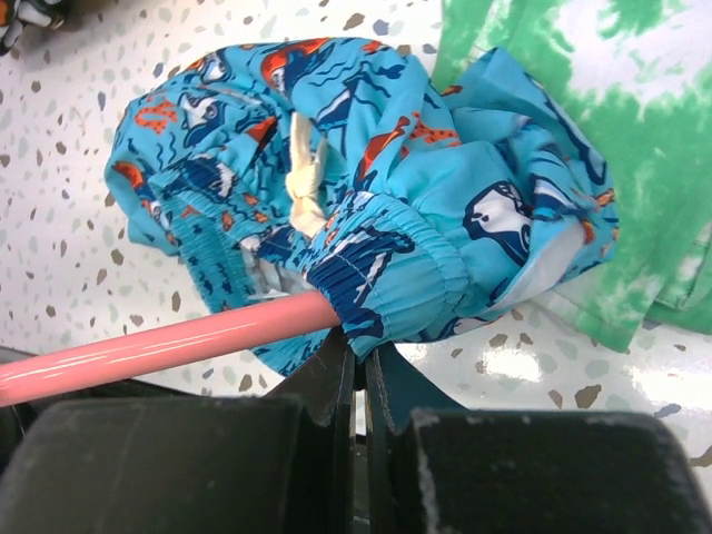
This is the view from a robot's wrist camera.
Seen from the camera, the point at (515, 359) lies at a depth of 31.4 cm.
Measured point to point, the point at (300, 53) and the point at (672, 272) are 26.7 cm apart.
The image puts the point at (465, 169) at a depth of 15.4 cm.
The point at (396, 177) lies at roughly 15.5 cm from the camera.
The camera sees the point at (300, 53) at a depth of 29.4 cm.
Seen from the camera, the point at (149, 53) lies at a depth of 45.2 cm.
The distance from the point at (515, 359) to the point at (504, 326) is 2.5 cm.
